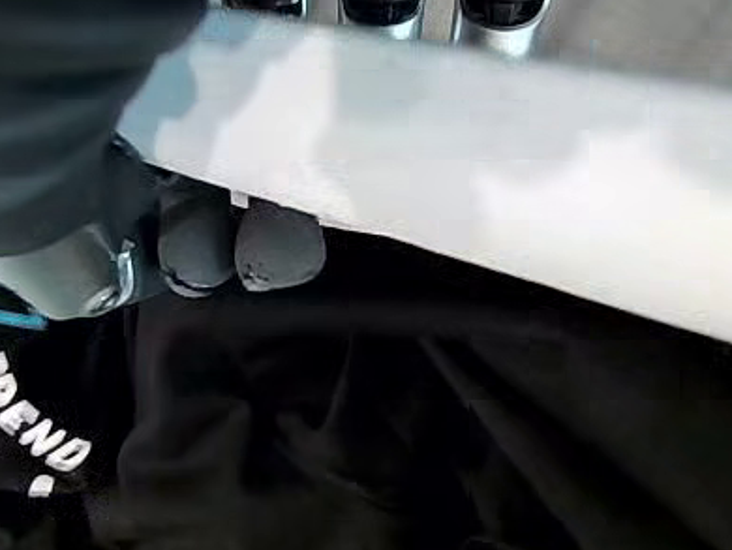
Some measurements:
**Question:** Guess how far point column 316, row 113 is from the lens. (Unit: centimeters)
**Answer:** about 8.7 cm

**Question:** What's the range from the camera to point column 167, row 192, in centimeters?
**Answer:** about 10.7 cm

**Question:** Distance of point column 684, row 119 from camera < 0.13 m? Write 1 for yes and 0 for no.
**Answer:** 1

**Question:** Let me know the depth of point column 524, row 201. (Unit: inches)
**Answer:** about 3.2 in

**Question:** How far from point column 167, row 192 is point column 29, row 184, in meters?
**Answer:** about 0.041 m

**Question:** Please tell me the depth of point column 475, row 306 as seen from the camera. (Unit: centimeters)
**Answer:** about 13.5 cm

